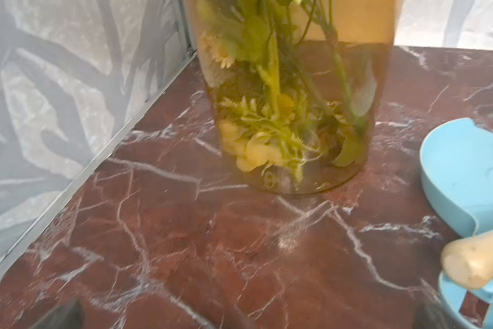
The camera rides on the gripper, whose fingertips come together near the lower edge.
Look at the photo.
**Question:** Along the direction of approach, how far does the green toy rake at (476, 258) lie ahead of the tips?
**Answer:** Approximately 2.3 inches.

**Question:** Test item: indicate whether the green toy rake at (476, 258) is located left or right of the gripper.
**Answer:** Right for the green toy rake at (476, 258).

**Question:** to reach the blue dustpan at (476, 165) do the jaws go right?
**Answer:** yes

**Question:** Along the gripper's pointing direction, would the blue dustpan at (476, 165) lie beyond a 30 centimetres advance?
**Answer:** no

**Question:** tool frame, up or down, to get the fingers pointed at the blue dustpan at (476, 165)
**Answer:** You'd move down.

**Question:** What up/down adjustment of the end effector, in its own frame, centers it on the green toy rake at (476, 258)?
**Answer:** It's 1.5 inches down in the gripper's frame.

